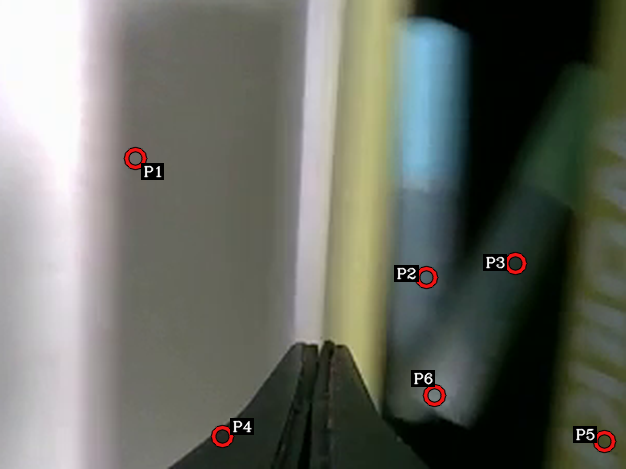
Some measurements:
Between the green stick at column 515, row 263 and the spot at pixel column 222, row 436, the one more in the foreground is the spot at pixel column 222, row 436.
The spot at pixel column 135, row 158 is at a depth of thirty centimetres.
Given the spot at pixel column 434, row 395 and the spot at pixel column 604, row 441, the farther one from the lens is the spot at pixel column 434, row 395.
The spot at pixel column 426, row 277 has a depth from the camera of twenty-four centimetres.
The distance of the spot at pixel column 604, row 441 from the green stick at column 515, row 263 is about six centimetres.
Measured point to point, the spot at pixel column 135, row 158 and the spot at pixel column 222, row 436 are twenty-one centimetres apart.
